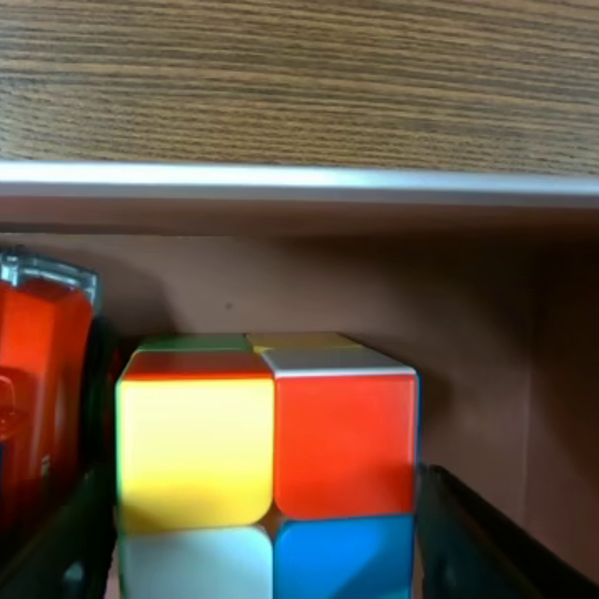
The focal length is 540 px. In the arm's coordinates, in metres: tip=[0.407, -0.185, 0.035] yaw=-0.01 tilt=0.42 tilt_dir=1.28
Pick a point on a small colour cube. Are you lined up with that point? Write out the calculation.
Small colour cube: pixel (195, 396)
Spot straight below the gripper: (262, 492)
Offset right in the picture ~ -0.012 m
Offset up in the picture ~ 0.019 m
Picture right, in the arm's axes = (cos(yaw), sin(yaw)) = (cos(-0.01), sin(-0.01)) = (1.000, -0.010)
Picture up, in the arm's axes = (-sin(yaw), cos(yaw)) = (0.010, 1.000)
Move = offset right * picture right + offset up * picture up = -0.012 * (1.000, -0.010) + 0.019 * (0.010, 1.000) = (-0.012, 0.019) m
New position = tip + move = (0.407, -0.185) + (-0.012, 0.019) = (0.395, -0.166) m
Distance to move = sqrt((-0.012)**2 + 0.019**2) = 0.022 m
Lined up (within 0.02 m)? 0.022 >= 0.02, so no
